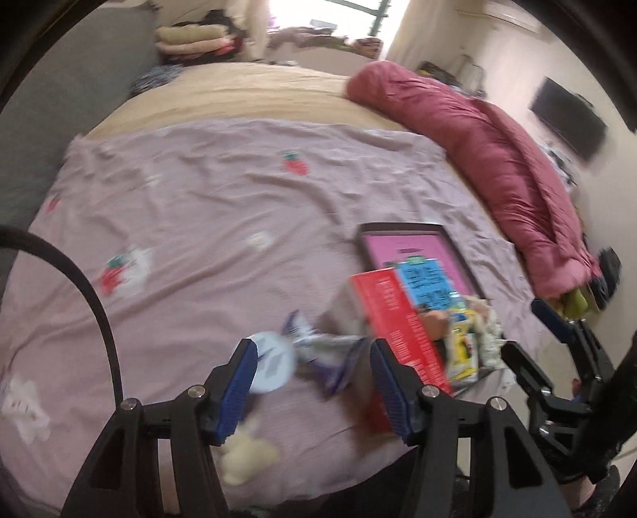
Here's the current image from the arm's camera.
From the lens, the purple packet at x=329, y=356 is about 246 millimetres away.
Out of the surface at x=307, y=481 and the small cream plush at x=247, y=458, the one further from the camera is the surface at x=307, y=481.
Seen from the camera, the mauve sheet at x=198, y=207 lies at a depth of 370 millimetres.
In camera coordinates, the surface at x=444, y=353 has a depth of 279 millimetres.
The segment joining the floral scrunchie at x=488, y=338 and the small cream plush at x=247, y=458 has a length of 360 millimetres.
Of the rolled red duvet at x=498, y=160 and the white jar at x=271, y=361, the more distant from the viewpoint is the rolled red duvet.
